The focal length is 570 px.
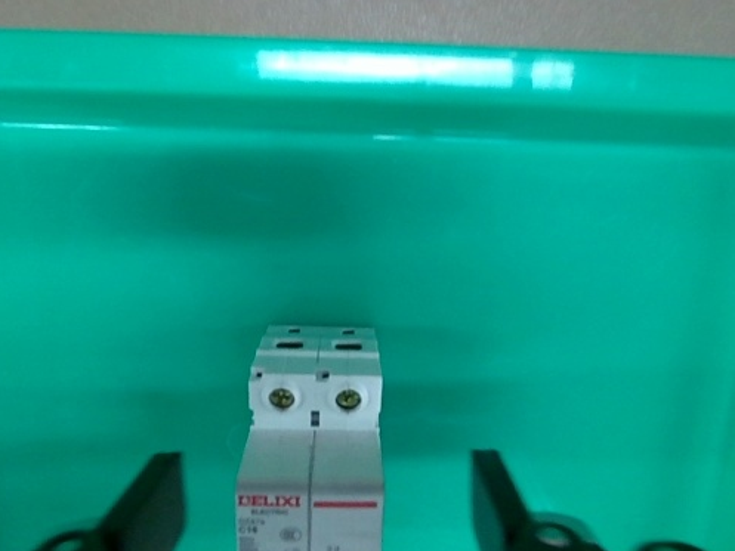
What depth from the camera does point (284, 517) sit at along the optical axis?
0.14m

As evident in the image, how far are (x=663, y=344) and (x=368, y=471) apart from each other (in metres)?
0.12

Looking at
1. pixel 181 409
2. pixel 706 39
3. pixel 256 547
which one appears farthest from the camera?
pixel 181 409

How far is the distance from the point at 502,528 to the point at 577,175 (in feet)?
0.37

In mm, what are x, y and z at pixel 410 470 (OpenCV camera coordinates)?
(16, 71, 210)

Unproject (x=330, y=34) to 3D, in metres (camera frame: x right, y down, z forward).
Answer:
(-0.011, -0.072, 0.168)

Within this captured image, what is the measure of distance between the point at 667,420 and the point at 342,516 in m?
0.13

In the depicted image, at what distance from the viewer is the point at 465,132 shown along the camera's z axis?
174mm

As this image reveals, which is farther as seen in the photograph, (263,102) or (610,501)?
(610,501)

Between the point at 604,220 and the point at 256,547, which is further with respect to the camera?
the point at 604,220

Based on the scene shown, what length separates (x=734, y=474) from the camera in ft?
0.68

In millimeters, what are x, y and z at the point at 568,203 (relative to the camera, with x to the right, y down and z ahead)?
(65, -23, 184)

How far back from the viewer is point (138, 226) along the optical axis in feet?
0.60

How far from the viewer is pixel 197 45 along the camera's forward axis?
0.14 m

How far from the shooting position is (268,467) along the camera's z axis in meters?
0.14

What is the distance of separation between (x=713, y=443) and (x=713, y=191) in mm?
93

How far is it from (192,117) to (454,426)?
0.14m

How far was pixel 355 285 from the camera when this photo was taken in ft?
0.62

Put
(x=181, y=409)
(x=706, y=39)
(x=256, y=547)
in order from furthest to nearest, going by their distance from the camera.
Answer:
(x=181, y=409)
(x=706, y=39)
(x=256, y=547)

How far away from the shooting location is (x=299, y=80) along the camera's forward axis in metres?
0.15

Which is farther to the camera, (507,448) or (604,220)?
(507,448)

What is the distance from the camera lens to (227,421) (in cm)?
20.2

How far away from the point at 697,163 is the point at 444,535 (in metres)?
0.16
